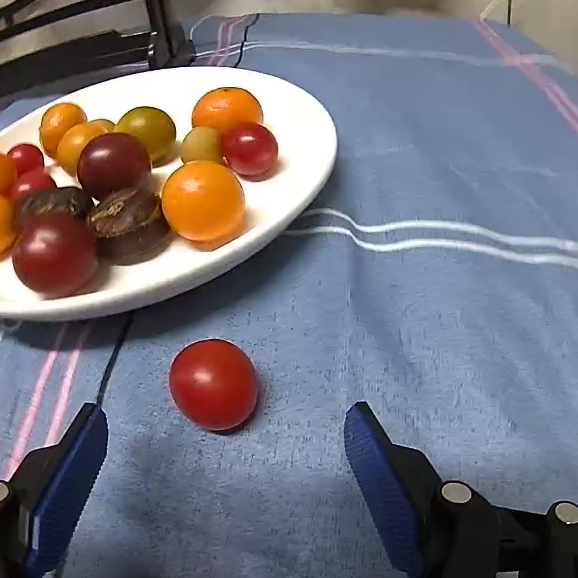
### Relative to the red cherry tomato at (x=211, y=377), which way is the white plate at (x=301, y=125) in the photo: right or left?
right

### Is the red cherry tomato at (x=211, y=377) thinner than 7 centimeters across?
yes

### Using the red cherry tomato at (x=211, y=377) as the baseline, is the white plate at (x=301, y=125) farther from the camera or closer to it?
farther

### In the frame, which way do you look from the red cherry tomato at (x=211, y=377) to find the white plate at (x=301, y=125): down or up?
up

